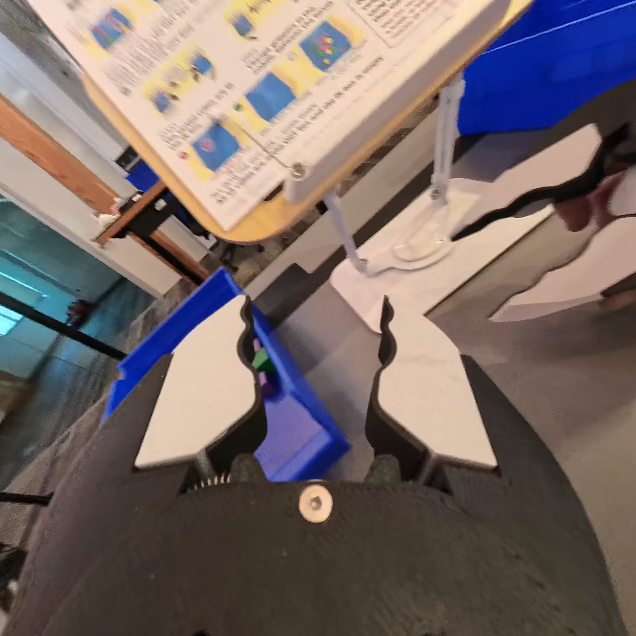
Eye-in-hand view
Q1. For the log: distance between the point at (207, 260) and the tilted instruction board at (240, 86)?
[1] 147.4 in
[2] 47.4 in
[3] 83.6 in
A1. [1] 147.4 in

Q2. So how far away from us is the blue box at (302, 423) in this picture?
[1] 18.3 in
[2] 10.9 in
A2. [2] 10.9 in

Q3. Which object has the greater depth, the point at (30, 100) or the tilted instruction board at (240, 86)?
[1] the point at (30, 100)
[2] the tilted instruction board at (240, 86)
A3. [1] the point at (30, 100)

